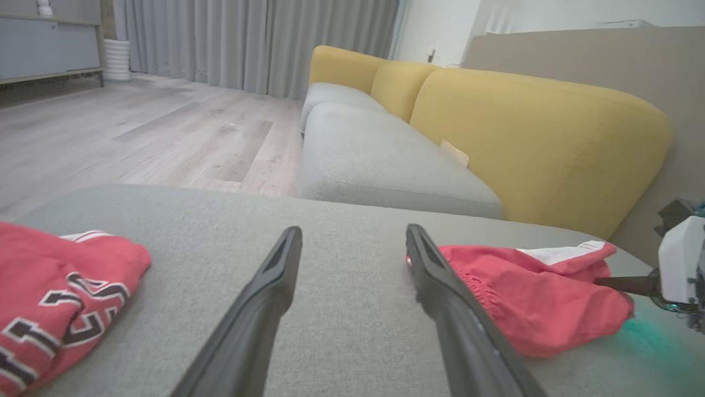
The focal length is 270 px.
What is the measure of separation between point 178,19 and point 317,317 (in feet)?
13.087

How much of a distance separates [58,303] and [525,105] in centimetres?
103.1

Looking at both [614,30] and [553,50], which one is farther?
[553,50]

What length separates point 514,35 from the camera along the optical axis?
4.255 feet

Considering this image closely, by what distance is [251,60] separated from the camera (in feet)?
10.602

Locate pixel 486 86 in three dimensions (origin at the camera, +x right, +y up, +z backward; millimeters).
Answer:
(513, 476, -1015)

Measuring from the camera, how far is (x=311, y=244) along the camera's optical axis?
33.4 centimetres

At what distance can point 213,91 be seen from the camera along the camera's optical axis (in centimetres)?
295.2

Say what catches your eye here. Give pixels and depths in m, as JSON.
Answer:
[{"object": "yellow backrest", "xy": [524, 127], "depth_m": 0.788}, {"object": "garment", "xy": [539, 298], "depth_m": 0.274}]

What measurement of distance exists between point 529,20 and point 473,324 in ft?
6.918

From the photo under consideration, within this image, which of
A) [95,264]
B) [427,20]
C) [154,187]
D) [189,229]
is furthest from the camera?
[427,20]

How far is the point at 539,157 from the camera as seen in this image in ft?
2.367

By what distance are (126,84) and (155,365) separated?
332.1 cm

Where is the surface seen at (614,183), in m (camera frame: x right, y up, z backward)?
(0.673, 0.068, -0.662)

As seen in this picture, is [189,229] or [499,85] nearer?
[189,229]

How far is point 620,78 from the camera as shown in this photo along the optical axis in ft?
2.665

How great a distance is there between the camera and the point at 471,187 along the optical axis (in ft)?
2.520

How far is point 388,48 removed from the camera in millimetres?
3389
